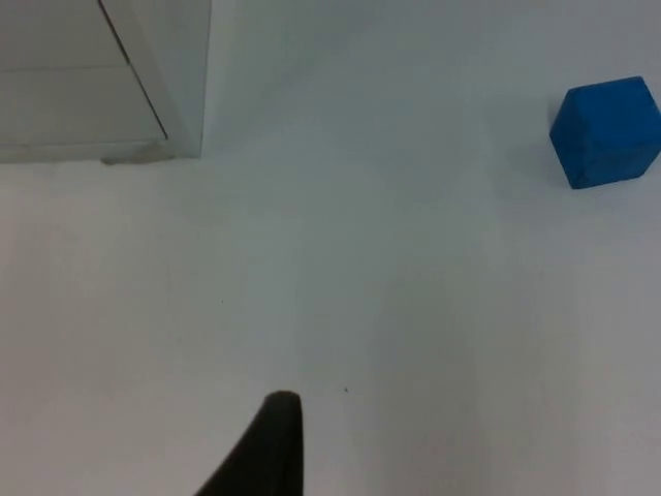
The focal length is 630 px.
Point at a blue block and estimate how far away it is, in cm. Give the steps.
Position in the image: (606, 133)
Edge pixels: (596, 83), (616, 182)
Span in pixels = √((616 − 596)² + (182 − 83)²) = 101 px
Actual span ≈ 6.9 cm
Distance from the camera = focal length × actual span / span in pixels = 630 × 6.9 / 101 = 43.0 cm
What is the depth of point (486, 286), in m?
0.41
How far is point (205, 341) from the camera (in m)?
0.41
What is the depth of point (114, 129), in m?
0.43
